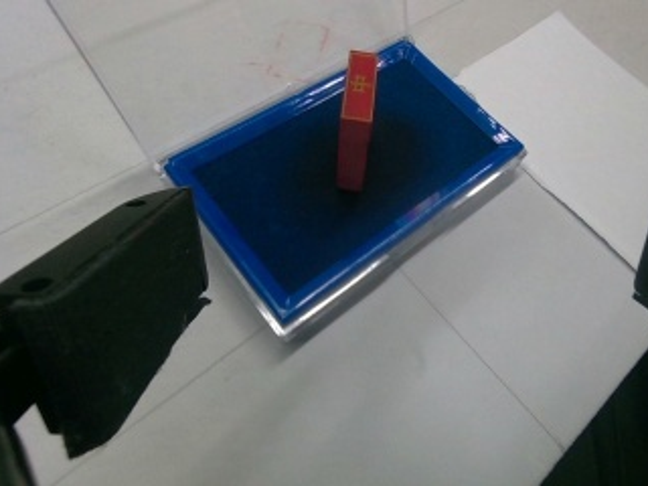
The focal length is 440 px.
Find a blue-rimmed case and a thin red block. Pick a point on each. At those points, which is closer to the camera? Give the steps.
Blue-rimmed case: at (308, 237), depth ≈ 16.8 cm
Thin red block: at (359, 94), depth ≈ 14.6 cm
Compare the depths: 14.6 < 16.8
Closer: thin red block
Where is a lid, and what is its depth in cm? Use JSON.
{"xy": [195, 59], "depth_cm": 21.8}
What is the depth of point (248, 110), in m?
0.209
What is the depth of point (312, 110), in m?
0.197
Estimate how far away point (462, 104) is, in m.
0.209
